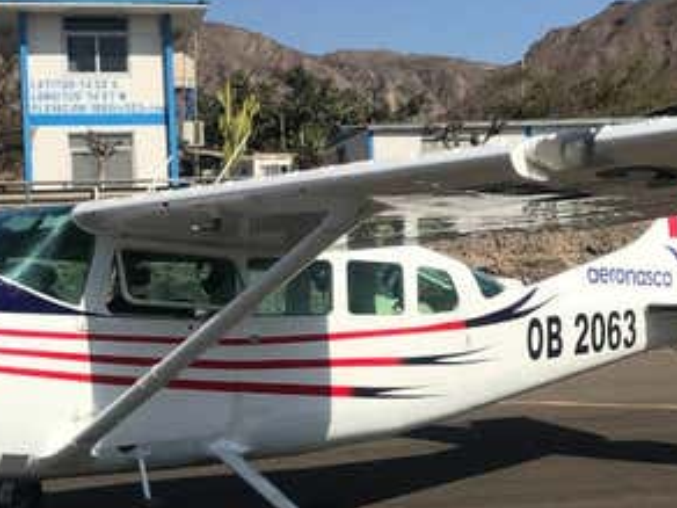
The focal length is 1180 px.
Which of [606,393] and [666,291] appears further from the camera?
[606,393]

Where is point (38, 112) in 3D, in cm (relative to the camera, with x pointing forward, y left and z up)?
(3238, 825, 390)

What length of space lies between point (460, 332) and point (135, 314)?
2.60m

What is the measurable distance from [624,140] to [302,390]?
10.6ft

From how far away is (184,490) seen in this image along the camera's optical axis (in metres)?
9.53

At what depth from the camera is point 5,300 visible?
21.1 feet

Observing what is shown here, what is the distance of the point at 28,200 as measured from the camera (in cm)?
2337

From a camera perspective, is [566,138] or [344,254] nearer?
[566,138]

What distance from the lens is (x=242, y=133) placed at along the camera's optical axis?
44387 mm

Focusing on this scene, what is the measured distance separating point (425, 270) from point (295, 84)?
5772cm

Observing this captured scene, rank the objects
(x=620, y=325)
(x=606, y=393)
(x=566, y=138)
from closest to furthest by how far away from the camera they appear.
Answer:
(x=566, y=138)
(x=620, y=325)
(x=606, y=393)

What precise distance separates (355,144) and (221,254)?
2509 centimetres

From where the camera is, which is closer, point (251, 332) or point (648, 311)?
point (251, 332)

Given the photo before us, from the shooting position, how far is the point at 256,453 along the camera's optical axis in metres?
7.39

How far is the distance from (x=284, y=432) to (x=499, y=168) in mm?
2843

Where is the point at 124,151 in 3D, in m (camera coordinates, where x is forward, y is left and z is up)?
(32.76, 5.96, 2.85)

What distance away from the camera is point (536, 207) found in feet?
22.9

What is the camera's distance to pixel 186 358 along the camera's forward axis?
651cm

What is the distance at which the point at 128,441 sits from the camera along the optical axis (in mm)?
6811

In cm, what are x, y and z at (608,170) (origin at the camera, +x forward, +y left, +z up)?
(543, -125, 39)

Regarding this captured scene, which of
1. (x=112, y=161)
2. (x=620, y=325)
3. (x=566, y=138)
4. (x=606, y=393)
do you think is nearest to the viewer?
(x=566, y=138)

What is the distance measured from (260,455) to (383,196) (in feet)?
7.22

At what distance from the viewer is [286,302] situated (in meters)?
7.60
